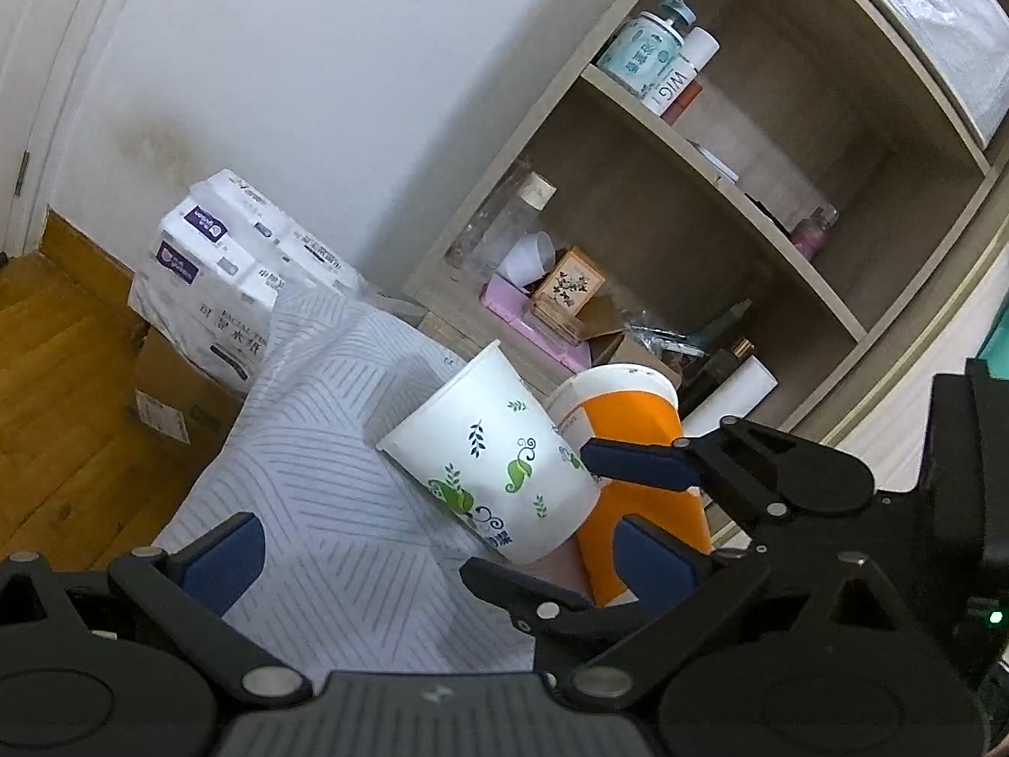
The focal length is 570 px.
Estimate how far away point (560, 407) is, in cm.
30.5
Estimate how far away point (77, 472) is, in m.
0.828
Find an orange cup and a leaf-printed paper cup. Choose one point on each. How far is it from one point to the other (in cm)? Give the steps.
Orange cup: pixel (630, 403), depth ≈ 28.5 cm
Leaf-printed paper cup: pixel (479, 443), depth ≈ 21.4 cm
Offset in the image plane ≈ 8.7 cm
Depth offset = 28.5 − 21.4 = 7.1 cm
Distance = √(offset in the image plane² + depth offset²) = √(8.7² + 7.1²) = 11.2 cm
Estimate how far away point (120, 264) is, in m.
1.099
